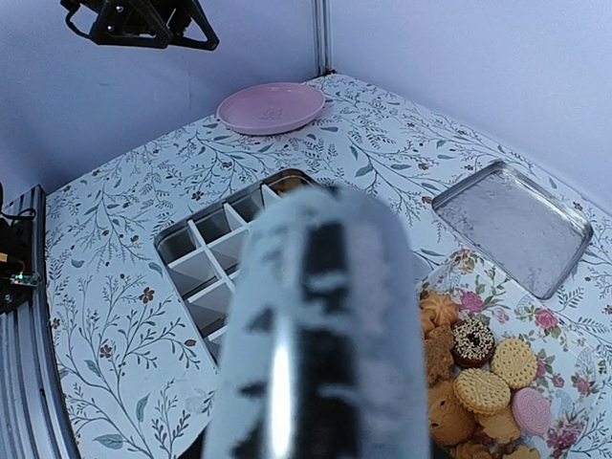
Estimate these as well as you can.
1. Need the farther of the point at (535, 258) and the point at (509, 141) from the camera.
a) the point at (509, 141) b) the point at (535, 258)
a)
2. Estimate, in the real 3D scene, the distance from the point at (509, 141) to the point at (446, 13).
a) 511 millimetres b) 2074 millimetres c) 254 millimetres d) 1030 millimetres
c)
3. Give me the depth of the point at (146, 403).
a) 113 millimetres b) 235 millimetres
b)
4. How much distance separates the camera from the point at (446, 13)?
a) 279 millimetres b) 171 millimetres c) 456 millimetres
c)
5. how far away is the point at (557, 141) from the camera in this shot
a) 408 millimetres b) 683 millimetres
a)
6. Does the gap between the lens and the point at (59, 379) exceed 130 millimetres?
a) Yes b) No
a)
